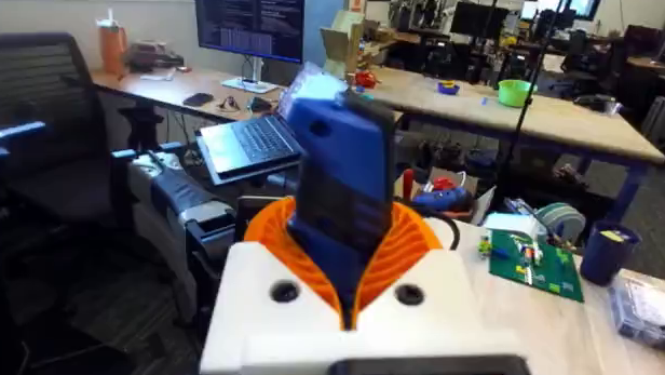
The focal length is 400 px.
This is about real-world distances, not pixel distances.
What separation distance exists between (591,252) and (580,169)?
2414mm

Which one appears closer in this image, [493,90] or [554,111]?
[554,111]

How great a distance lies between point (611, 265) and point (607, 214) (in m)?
1.527

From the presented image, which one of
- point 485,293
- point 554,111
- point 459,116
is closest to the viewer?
point 485,293

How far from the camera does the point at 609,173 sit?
356.8 cm

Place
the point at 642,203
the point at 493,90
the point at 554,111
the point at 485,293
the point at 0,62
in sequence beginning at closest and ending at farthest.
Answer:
the point at 485,293
the point at 0,62
the point at 554,111
the point at 493,90
the point at 642,203

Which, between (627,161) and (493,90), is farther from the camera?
(493,90)

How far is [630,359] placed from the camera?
59.1cm

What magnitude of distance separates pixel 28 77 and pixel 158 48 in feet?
2.270

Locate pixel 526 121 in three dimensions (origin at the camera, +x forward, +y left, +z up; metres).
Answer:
(2.076, -1.024, 0.349)

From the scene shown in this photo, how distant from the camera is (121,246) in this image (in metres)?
1.957

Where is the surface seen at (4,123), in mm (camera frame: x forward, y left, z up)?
(1566, 1296, 253)

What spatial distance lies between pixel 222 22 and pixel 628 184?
2114 millimetres

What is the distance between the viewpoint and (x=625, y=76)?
16.308ft

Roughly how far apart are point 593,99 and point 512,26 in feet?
11.226

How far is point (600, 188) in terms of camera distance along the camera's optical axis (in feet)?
10.584

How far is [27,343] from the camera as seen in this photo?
149.8 cm

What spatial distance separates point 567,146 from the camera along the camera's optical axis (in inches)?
76.02

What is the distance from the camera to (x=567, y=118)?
2234mm

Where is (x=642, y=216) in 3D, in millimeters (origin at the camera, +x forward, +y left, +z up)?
(2957, -2338, -220)

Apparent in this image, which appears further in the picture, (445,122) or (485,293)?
(445,122)

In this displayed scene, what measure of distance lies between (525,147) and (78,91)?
2.463 meters

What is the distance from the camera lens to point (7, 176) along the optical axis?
1.581 meters
